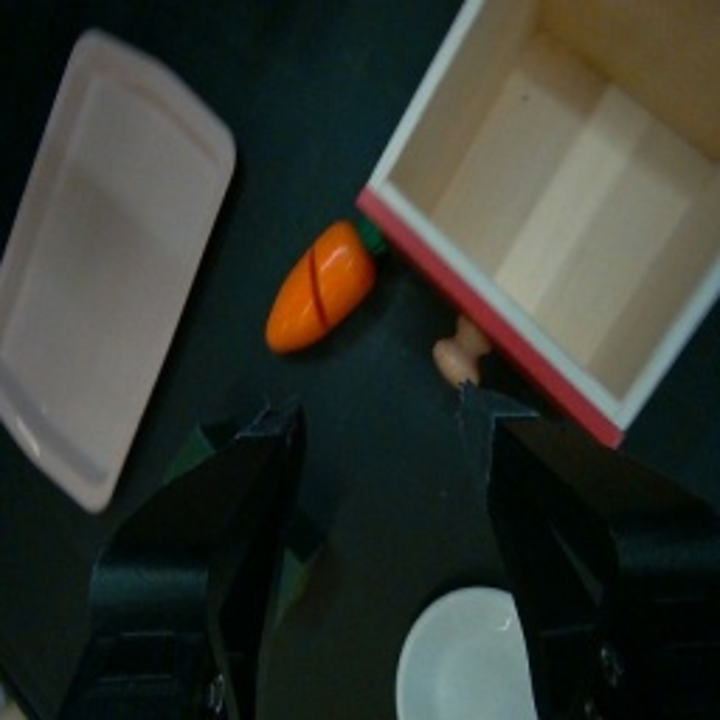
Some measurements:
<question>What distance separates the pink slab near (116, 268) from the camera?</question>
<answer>about 31.1 centimeters</answer>
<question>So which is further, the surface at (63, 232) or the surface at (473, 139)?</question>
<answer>the surface at (63, 232)</answer>
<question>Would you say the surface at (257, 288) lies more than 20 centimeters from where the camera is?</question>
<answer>yes</answer>
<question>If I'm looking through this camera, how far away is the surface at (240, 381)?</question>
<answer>about 28.1 centimeters</answer>
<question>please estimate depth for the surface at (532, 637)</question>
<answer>about 10.3 centimeters</answer>
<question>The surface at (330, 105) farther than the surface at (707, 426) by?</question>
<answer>about 6.2 centimeters</answer>
